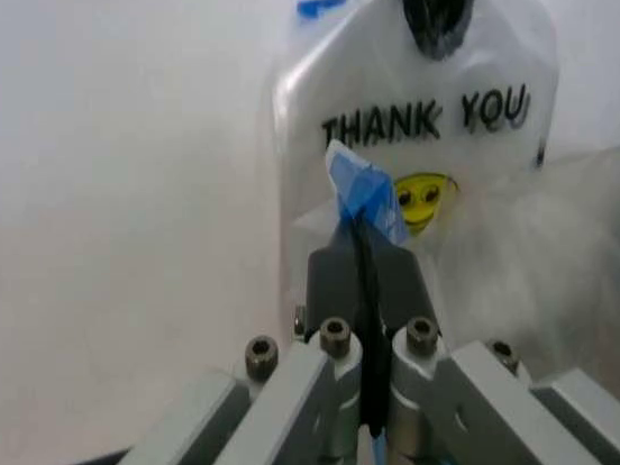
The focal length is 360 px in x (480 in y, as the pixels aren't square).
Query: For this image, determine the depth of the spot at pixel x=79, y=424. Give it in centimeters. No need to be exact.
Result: 52cm.
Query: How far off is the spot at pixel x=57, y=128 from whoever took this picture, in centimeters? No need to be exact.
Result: 34cm.
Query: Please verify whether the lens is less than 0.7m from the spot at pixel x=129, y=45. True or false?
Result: True.
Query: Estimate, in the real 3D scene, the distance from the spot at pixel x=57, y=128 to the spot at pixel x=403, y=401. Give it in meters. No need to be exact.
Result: 0.37m.
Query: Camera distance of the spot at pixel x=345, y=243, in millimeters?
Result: 123mm.
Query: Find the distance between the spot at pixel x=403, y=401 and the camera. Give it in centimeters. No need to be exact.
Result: 9cm.
